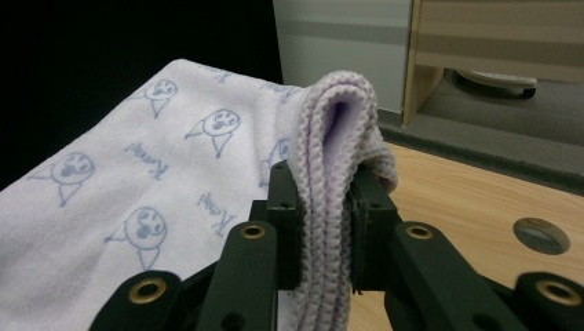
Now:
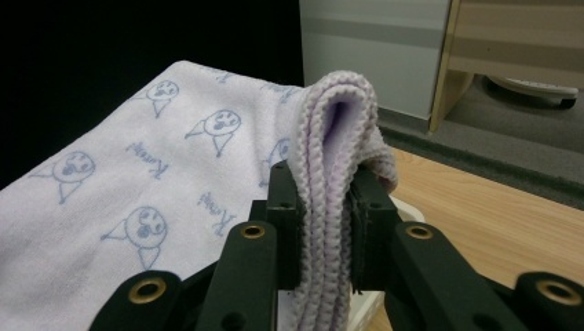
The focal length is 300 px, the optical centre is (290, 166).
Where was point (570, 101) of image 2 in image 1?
[531, 90]
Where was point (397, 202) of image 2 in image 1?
hidden
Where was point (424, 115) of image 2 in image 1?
[397, 109]
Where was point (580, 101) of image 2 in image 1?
[539, 90]
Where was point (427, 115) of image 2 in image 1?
[400, 109]
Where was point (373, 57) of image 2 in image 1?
[346, 55]
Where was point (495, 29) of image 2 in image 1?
[454, 25]
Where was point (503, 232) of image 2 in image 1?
[435, 194]
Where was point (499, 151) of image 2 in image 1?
[467, 139]
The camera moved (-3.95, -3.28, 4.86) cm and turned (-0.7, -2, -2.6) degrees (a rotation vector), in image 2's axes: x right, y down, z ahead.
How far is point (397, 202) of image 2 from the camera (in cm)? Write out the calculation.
In image 1: hidden, so can't triangulate
Depth by eye ≈ 28.6 cm
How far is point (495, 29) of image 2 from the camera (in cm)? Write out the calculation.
In image 1: (454, 25)
Lens distortion: small
Without the rotation = (454, 25) rotated by (0.7, 2, 2.6) degrees = (475, 26)
Disparity in x = 475 − 495 = -20 px
Pixels from centre = 475 − 290 = 185 px
Depth = (focal length × move right − pixels from centre × move ahead) ÷ disparity = (300 × (-3.95) − 185 × 4.86) ÷ (-20) = (-1185 − 899.1) ÷ (-20) = -2084.1 ÷ (-20) = 104.2 cm
